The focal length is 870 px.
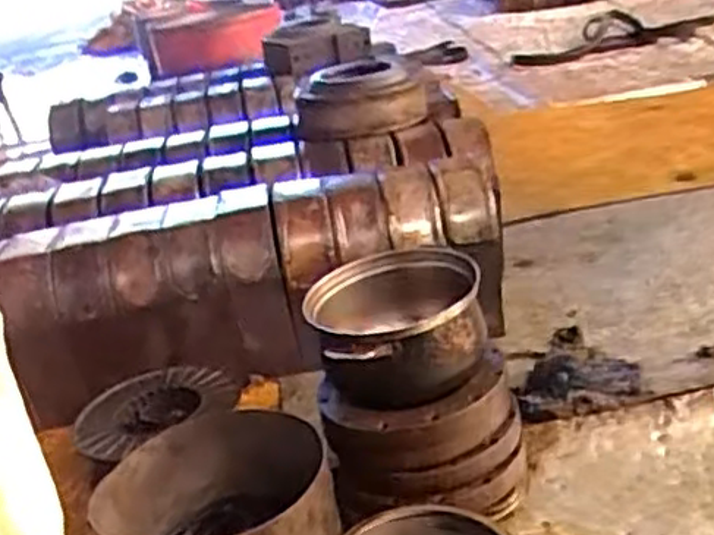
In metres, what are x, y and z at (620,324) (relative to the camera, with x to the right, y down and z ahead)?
(0.443, 0.096, 1.447)

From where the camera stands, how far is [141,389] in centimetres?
130.4

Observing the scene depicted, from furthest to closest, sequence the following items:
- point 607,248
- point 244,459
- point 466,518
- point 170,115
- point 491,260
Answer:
point 170,115 → point 607,248 → point 491,260 → point 244,459 → point 466,518

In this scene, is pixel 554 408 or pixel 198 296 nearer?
pixel 554 408

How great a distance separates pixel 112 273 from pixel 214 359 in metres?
0.21

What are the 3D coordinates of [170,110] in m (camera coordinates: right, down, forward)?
(-0.541, -0.455, 2.618)

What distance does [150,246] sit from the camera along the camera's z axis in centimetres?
143.7

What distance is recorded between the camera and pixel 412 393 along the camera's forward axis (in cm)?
101.3

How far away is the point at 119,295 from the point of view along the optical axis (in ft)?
4.60

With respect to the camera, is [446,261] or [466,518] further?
[446,261]

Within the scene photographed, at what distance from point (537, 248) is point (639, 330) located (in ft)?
1.25

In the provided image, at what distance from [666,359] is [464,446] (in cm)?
49.6

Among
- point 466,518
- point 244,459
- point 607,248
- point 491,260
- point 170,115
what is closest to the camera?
point 466,518

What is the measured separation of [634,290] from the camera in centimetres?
151.9

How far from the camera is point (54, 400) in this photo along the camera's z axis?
1.35m

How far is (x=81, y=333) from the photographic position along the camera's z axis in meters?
1.46

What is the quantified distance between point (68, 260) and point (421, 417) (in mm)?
756

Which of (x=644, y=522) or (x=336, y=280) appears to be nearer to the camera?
(x=644, y=522)

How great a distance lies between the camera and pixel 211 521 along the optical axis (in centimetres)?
108.5

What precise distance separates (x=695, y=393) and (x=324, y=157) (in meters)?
0.97

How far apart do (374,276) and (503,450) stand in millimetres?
275

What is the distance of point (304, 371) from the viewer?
4.665 feet

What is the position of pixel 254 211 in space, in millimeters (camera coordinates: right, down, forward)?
(-169, -91, 1462)
